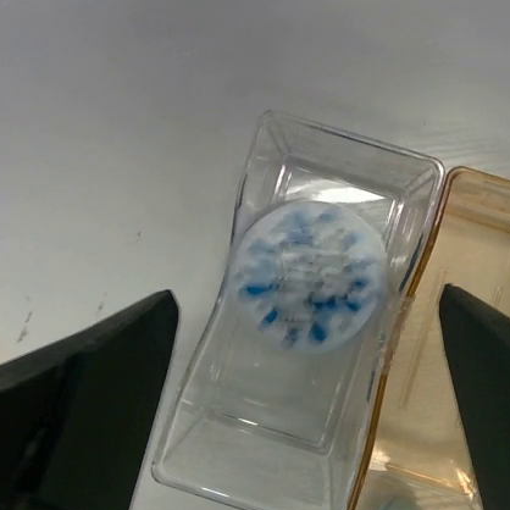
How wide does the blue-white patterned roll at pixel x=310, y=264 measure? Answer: 5.9 cm.
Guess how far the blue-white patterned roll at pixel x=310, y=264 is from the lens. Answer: 19.0 cm.
